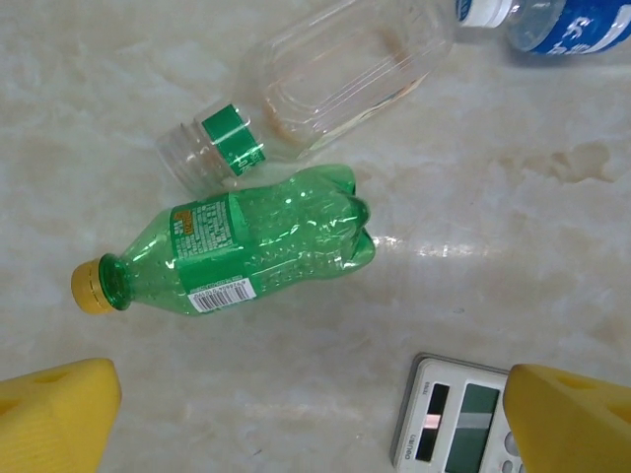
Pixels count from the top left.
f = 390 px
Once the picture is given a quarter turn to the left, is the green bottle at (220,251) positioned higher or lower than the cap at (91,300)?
higher
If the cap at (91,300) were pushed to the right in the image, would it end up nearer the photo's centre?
yes
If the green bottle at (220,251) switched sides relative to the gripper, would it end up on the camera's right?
yes
